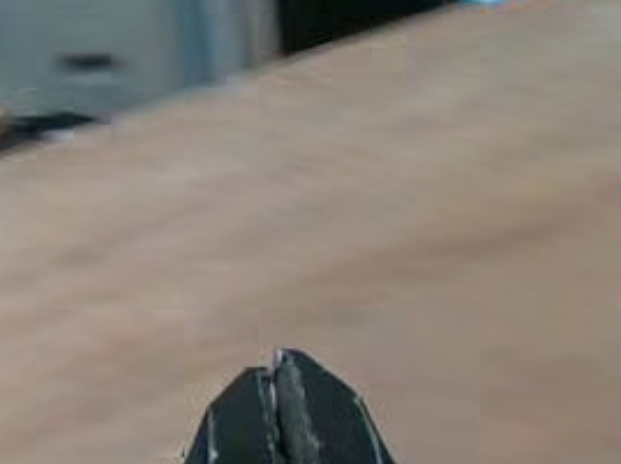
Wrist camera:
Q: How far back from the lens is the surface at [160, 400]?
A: 0.297 m
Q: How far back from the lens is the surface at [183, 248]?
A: 0.380 m
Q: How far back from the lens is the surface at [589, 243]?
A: 0.345 m
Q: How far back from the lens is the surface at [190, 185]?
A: 0.427 m
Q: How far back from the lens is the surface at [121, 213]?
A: 0.412 m
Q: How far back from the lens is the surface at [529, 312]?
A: 0.313 m
